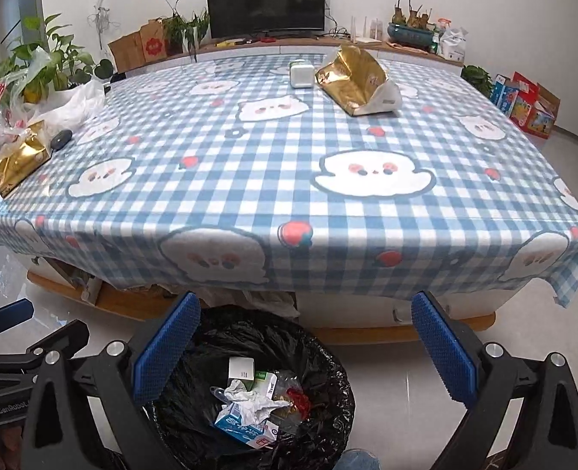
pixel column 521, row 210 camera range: 0.202 m
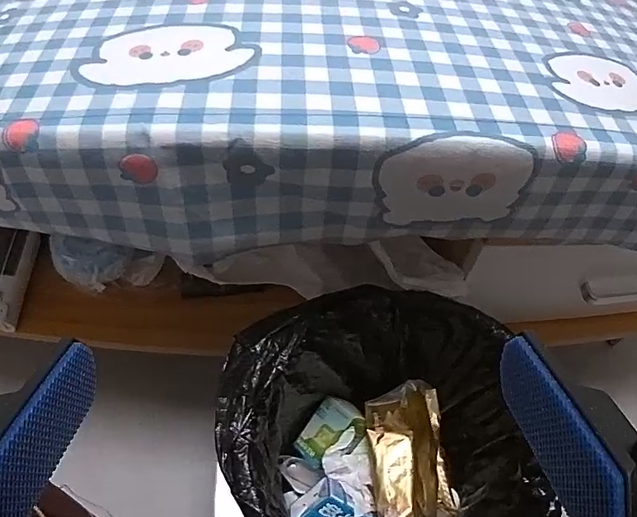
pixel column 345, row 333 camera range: 0.456 m
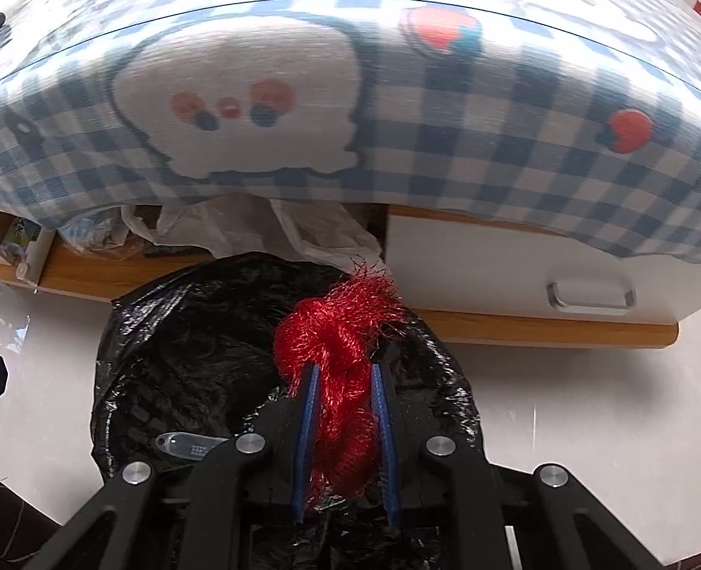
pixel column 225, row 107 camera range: 0.121 m
